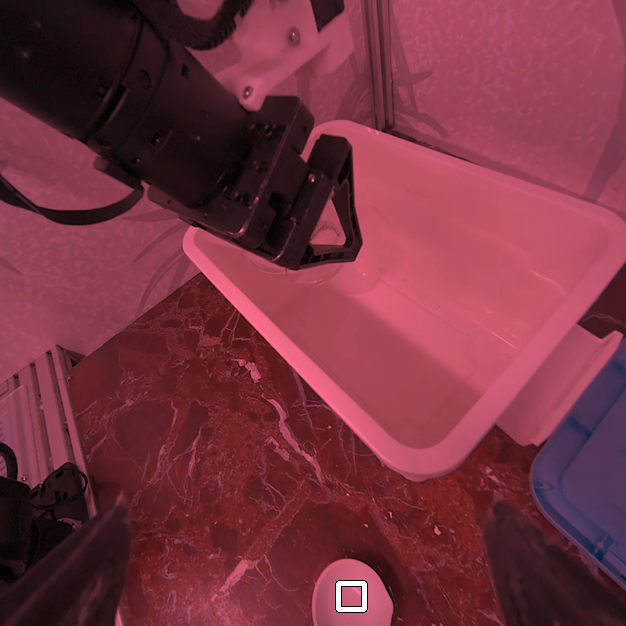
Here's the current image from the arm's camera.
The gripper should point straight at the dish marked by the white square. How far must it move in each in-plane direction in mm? right: 44 millimeters; down: 251 millimeters
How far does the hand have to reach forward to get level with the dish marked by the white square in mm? 107 millimeters
